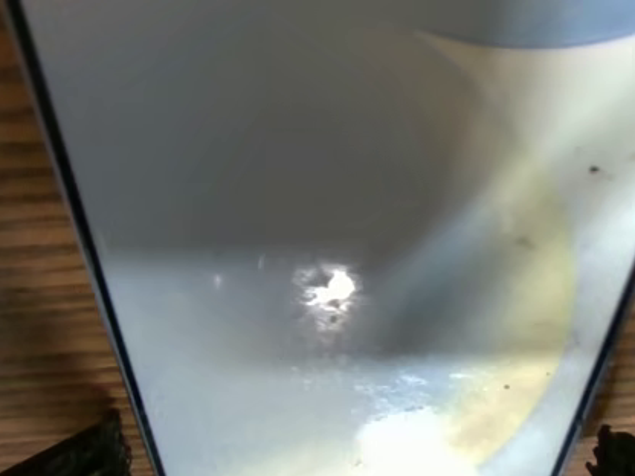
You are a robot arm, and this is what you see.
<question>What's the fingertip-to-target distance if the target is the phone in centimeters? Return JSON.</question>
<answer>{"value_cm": 5}</answer>
